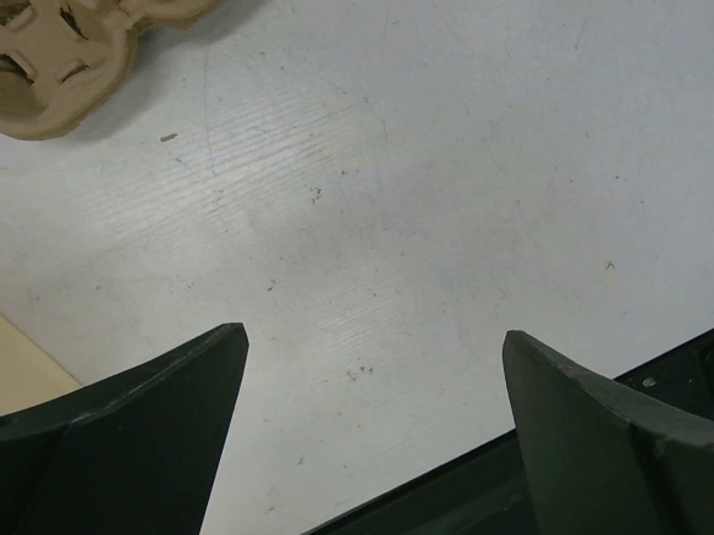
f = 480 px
Does the tan pulp cup carrier at <69, 36> sit on the left-hand side of the gripper in this picture? Yes or no? Yes
What distance along the pointing axis separates the jaws from the tan pulp cup carrier at <69, 36>, in centimeters? Number only. 23.2
